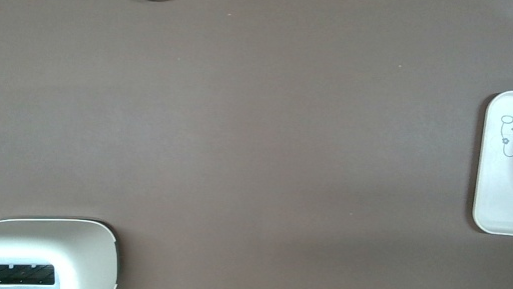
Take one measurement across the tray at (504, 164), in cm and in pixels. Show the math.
Actual size: about 22.4 cm
Opposite edges: (506, 92), (506, 235)
Size in pixels = 235 - 92 = 143 px
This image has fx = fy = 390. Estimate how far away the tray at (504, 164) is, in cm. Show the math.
Distance = focal length * actual size / size in pixels = 390 * 22.4 / 143 = 61.1 cm
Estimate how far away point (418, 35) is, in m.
0.597
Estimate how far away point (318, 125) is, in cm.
61.1
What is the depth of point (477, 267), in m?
0.618
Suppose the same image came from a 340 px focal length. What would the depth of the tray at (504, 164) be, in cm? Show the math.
Distance = focal length * actual size / size in pixels = 340 * 22.4 / 143 = 53.3 cm
